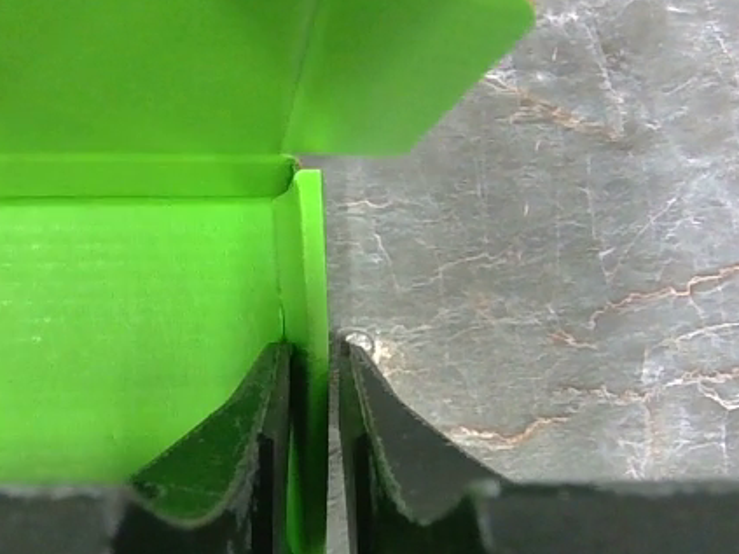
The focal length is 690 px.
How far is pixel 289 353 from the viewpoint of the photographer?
0.464 feet

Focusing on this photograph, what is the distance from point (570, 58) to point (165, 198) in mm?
101

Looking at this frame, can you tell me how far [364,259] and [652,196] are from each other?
0.237ft

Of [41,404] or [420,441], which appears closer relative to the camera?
[420,441]

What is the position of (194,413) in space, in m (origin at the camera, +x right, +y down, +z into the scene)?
(-0.038, 0.030, 0.146)

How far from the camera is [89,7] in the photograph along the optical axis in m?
0.089

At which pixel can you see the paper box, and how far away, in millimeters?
[28,313], 141 millimeters

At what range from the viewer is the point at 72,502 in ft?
0.109

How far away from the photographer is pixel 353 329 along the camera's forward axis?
156 millimetres

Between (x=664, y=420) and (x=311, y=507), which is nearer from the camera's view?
(x=311, y=507)

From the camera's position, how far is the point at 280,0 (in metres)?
0.092

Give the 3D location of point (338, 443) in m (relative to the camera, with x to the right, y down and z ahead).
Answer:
(-0.007, 0.038, 0.156)

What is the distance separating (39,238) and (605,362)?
5.20 inches

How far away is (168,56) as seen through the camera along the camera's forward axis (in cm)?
10.1

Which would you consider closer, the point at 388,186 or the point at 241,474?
the point at 241,474

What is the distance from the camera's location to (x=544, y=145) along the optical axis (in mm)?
165

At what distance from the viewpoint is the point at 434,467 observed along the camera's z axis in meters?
0.085

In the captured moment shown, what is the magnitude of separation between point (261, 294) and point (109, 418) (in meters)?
0.042
